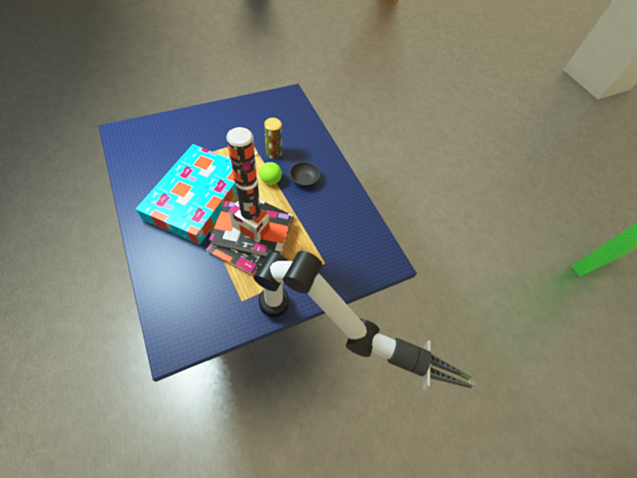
The spot at (168, 160) is how far from the camera?
46.5 inches

What's the range from the camera to the bowl at (304, 174)?
47.1 inches

At what distance from the camera does the spot at (337, 272) appear?
40.4 inches

Identify the one closer to the camera: the spot at (486, 452) or the can at (273, 138).
the can at (273, 138)

Tell me the distance from the viewpoint to the spot at (263, 256).
39.9 inches

Depth of the spot at (184, 182) from the viewer?
42.3 inches

The spot at (416, 430) and the spot at (217, 230): which is further from the camera?
the spot at (416, 430)

Give an estimate of the distance between the can at (273, 138) and the spot at (184, 182).
11.8 inches

